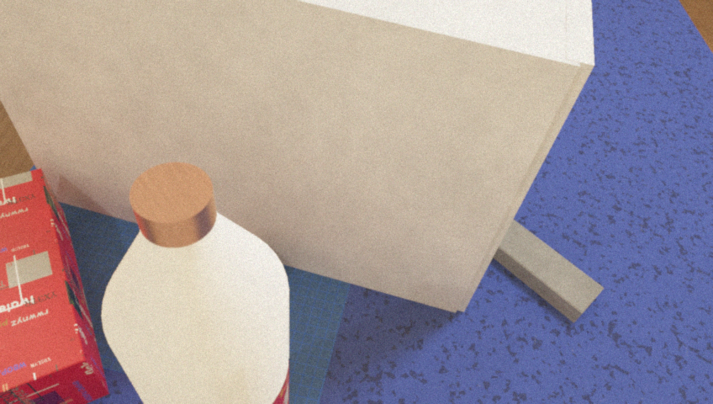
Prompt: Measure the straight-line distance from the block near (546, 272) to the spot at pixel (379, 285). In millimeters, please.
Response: 173 mm.

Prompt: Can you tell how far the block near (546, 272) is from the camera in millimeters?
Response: 551 mm.

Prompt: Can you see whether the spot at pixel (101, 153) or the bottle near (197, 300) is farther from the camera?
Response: The spot at pixel (101, 153).

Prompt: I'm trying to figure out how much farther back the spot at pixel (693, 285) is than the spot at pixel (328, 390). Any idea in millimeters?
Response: 111 mm.

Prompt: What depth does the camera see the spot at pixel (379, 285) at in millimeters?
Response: 534 mm.

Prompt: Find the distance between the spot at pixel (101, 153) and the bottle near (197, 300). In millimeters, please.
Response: 327 mm.

